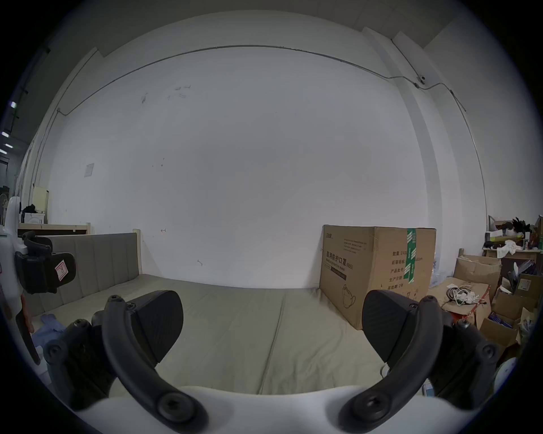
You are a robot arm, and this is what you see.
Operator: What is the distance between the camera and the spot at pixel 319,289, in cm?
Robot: 112.0 cm
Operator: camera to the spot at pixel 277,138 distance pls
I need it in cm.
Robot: 119.7 cm
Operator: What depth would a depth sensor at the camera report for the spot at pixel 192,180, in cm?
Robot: 114.2 cm
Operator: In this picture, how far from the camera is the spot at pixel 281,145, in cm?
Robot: 119.7 cm
